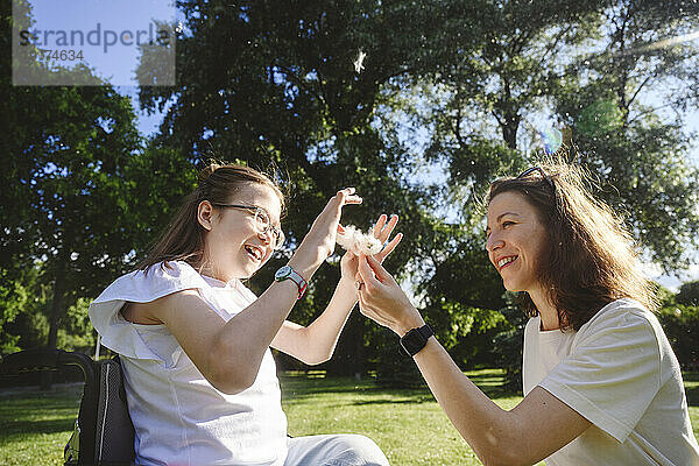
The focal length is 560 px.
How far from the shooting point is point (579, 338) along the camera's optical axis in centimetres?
177

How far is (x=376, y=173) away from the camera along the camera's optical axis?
12.8 m

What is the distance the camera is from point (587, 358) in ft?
5.22

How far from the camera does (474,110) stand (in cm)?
1377

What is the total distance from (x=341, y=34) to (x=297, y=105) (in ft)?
6.77

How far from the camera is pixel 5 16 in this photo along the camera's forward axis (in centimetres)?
1046

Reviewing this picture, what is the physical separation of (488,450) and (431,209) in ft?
38.1

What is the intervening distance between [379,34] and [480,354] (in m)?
9.29

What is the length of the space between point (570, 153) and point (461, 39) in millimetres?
3610

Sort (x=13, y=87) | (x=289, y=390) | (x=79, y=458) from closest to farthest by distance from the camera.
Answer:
(x=79, y=458)
(x=13, y=87)
(x=289, y=390)

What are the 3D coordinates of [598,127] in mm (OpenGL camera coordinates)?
(5369, 2276, -12086)

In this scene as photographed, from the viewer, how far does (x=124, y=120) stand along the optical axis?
12375mm

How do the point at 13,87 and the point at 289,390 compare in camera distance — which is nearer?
the point at 13,87

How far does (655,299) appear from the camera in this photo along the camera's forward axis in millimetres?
2256

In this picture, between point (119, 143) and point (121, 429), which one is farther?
point (119, 143)

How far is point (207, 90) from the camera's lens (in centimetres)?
1328

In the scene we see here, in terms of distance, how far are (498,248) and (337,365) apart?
15.0 metres

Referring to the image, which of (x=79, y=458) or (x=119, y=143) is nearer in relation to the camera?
(x=79, y=458)

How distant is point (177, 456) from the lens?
59.8 inches

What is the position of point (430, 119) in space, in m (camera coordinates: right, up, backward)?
(2.04, 2.86, -14.11)

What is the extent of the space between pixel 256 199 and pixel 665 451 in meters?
1.51

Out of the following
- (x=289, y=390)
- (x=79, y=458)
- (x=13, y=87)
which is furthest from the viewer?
(x=289, y=390)

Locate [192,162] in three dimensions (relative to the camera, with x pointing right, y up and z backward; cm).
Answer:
(-372, 167, -1329)
